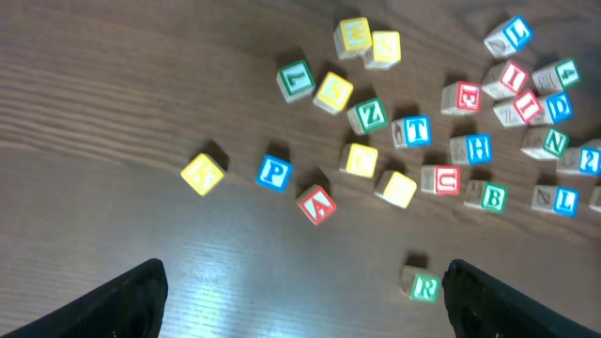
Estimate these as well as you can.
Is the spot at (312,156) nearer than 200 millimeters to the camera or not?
No
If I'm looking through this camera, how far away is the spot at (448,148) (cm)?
36.9 centimeters or so.
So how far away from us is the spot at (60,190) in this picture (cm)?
It's about 31.0 centimeters away.
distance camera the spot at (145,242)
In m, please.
The spot at (145,242) sits about 0.322 meters away.
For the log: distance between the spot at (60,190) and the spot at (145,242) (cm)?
Just about 10.0 centimeters.
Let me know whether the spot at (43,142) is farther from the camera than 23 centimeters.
Yes
